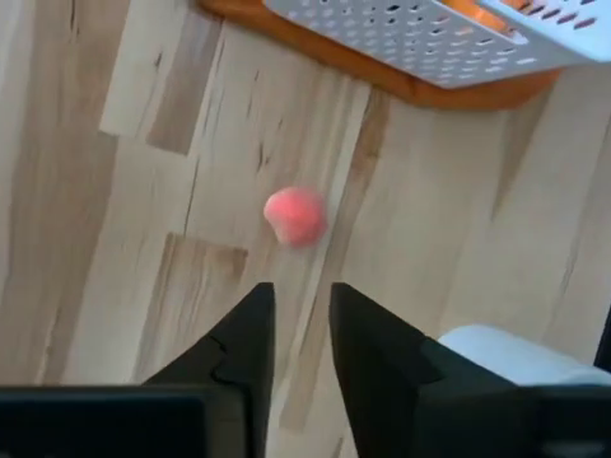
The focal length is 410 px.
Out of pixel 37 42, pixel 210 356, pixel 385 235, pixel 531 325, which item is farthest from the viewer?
pixel 531 325

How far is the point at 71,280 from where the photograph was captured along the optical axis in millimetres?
194

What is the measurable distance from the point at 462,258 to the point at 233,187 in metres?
0.155

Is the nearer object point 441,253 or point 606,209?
point 441,253

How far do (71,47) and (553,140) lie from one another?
11.57 inches

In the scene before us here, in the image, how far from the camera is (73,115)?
0.616 ft

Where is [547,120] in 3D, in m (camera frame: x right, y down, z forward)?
(0.159, -0.072, 0.284)

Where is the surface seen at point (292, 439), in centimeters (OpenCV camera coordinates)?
(-0.8, 12.6, 24.5)

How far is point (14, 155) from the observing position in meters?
0.181

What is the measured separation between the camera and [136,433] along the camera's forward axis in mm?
34

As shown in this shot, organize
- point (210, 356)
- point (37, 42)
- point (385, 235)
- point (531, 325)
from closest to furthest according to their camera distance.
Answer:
point (210, 356) < point (37, 42) < point (385, 235) < point (531, 325)

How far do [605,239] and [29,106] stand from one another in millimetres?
374

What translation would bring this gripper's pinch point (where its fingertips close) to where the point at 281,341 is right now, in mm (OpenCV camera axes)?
(-15, 45, 126)

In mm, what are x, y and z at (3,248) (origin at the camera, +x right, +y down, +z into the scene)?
(-143, 9, 183)

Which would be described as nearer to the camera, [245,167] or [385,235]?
[245,167]

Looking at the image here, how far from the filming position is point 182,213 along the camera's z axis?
0.210 m

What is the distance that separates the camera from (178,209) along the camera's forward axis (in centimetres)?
20.9

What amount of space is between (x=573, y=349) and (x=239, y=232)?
26.3 cm

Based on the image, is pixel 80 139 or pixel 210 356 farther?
pixel 80 139

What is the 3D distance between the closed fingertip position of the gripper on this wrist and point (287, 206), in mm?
107

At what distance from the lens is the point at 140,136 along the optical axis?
19.9 cm

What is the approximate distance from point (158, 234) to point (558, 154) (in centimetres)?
26.4

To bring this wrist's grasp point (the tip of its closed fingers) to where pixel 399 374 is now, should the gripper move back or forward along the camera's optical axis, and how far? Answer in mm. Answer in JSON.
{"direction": "back", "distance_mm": 46}

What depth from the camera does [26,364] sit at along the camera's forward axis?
191mm

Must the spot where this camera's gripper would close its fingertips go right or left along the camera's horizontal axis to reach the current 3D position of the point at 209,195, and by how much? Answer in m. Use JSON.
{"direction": "left", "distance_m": 0.052}

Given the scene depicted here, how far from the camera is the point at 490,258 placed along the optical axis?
28.0 cm

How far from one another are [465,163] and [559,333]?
0.487ft
